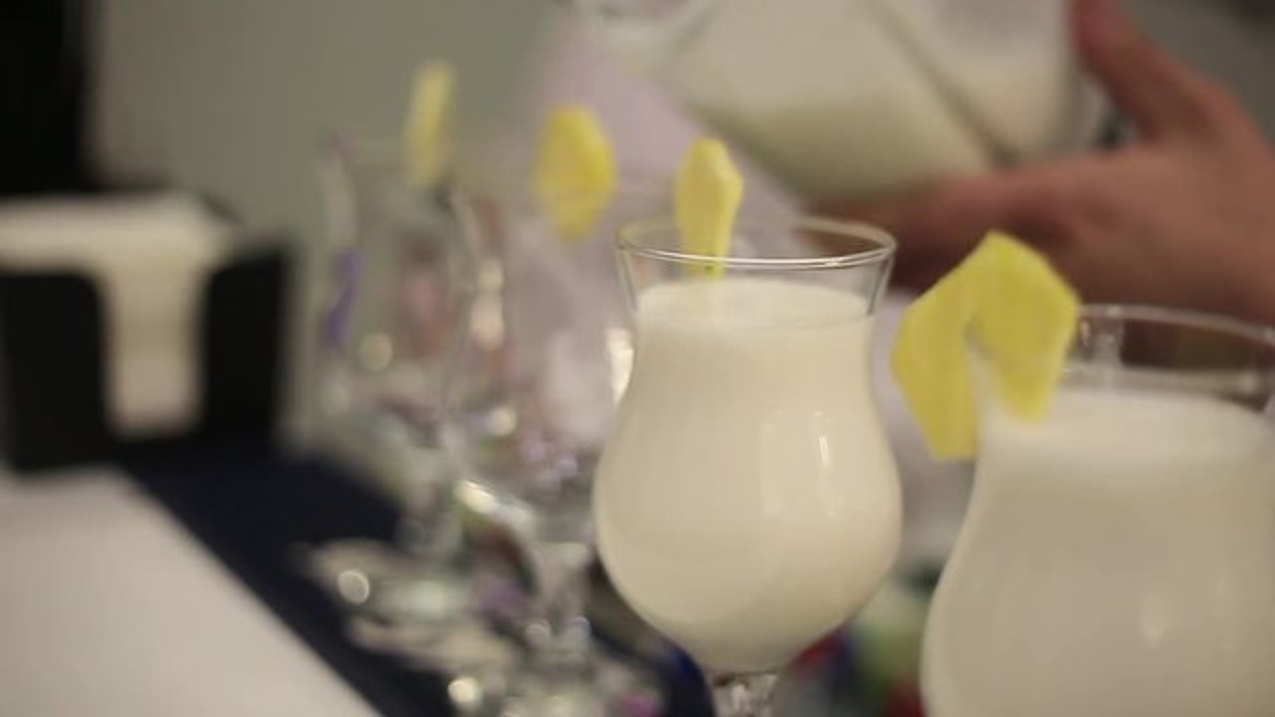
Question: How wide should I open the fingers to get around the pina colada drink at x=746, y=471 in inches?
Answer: 2.9 in.

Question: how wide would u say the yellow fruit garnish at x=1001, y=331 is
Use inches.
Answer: 1.9 in.

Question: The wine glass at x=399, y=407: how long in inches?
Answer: 7.2 in.

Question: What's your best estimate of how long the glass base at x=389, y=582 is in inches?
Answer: 2.3 in.

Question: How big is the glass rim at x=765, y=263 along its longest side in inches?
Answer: 2.9 in.

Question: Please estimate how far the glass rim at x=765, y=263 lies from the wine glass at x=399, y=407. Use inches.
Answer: 10.1 in.

